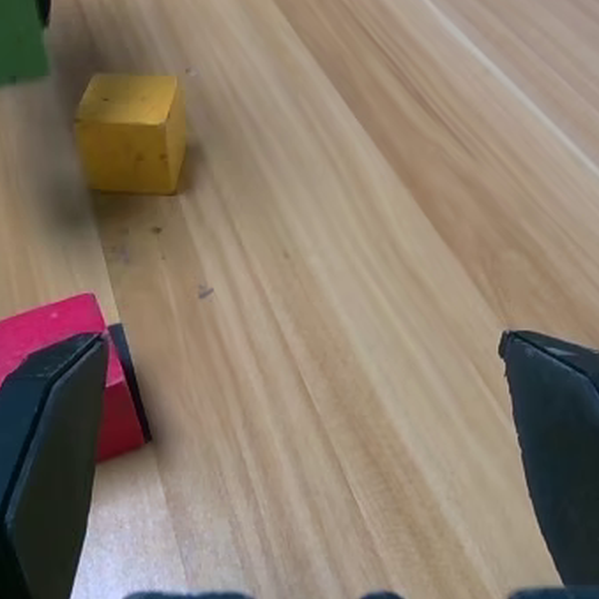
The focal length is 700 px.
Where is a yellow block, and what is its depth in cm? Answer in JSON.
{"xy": [129, 122], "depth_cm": 29.1}
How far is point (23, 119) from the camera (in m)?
0.36
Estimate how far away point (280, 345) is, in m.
0.26
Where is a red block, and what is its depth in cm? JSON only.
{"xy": [7, 340], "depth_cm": 21.6}
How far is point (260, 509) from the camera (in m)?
0.22
